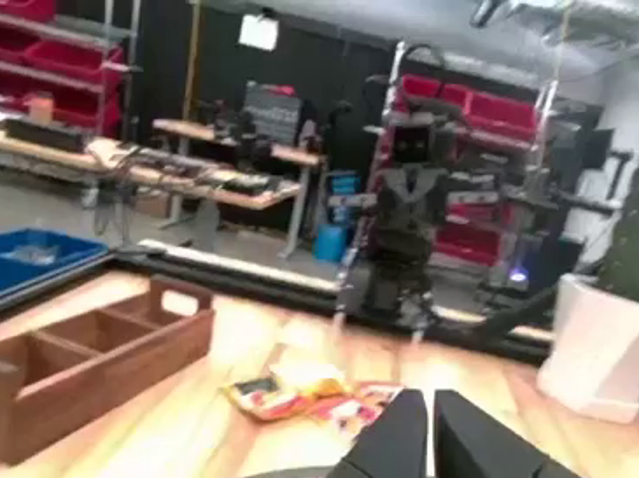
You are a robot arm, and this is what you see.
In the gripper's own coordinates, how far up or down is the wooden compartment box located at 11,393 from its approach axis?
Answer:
Down by 0.105 m.
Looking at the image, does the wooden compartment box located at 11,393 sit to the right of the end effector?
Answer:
No.
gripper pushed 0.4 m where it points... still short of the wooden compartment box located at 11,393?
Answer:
No.
